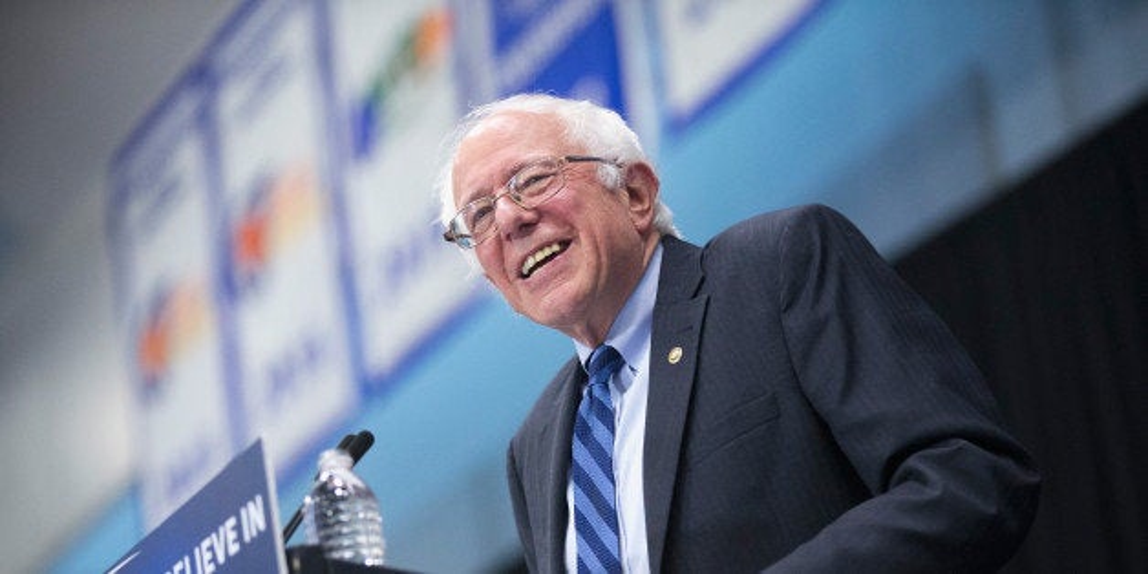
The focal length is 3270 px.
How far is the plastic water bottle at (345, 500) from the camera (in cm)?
390.6
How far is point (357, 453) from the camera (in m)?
4.05
